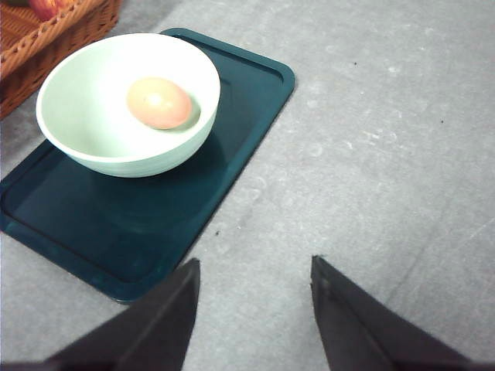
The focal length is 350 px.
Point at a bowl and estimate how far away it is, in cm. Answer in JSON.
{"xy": [85, 117], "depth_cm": 28.3}
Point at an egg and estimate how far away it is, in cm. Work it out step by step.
Location: (158, 103)
Edge pixels: (127, 103), (191, 103)
Apparent span = 191 − 127 = 64 px
True span ≈ 5.1 cm
Depth = focal length × true span / apparent span = 350 × 5.1 / 64 = 27.9 cm
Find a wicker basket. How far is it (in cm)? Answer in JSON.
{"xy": [35, 45], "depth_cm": 28.5}
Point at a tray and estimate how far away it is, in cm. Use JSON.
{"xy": [119, 232], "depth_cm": 26.7}
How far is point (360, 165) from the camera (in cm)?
30.7
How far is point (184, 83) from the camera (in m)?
0.301
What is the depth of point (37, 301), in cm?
24.3
